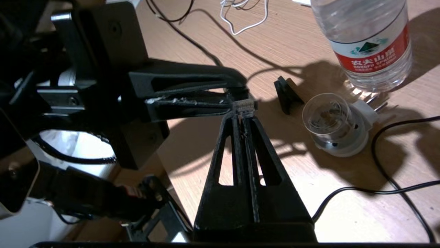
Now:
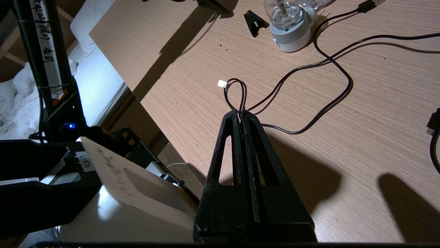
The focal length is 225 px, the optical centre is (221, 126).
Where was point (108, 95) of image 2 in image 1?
hidden
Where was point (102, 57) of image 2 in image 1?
hidden
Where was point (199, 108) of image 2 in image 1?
hidden
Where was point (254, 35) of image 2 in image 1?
[286, 112]
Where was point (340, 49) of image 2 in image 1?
[413, 174]
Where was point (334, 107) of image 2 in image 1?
out of view
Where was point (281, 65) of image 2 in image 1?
[324, 173]
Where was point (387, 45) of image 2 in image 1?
out of view
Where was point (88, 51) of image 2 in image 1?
hidden
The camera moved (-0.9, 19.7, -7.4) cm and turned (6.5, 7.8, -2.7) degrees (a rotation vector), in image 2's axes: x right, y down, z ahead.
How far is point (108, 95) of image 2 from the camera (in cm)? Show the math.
In image 1: hidden, so can't triangulate
Depth by eye ≈ 136.0 cm
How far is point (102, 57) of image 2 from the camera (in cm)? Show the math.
In image 1: hidden, so can't triangulate
Depth by eye ≈ 166.1 cm
